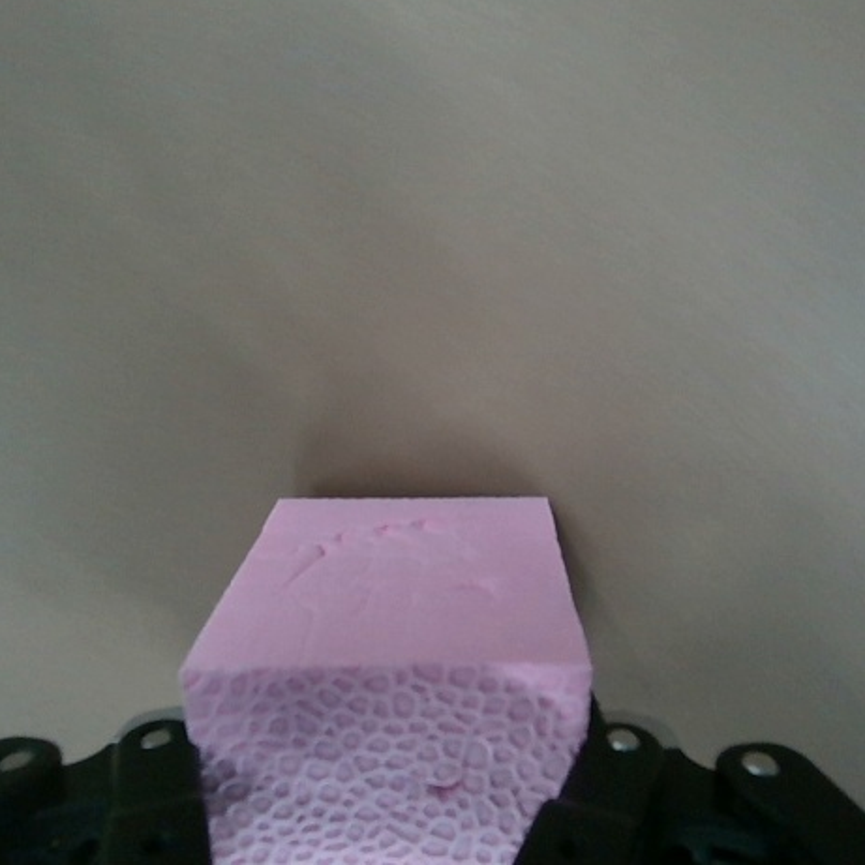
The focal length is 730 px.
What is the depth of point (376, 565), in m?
0.13
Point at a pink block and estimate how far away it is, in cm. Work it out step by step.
Position in the image: (387, 667)
Opposite edges: (182, 682), (590, 682)
Size in the image = 590 - 182 = 408 px
Real size ~ 5.9 cm
Distance from the camera = focal length * real size / size in the image = 730 * 5.9 / 408 = 10.6 cm
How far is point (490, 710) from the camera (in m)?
0.11
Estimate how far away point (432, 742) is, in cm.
10.9
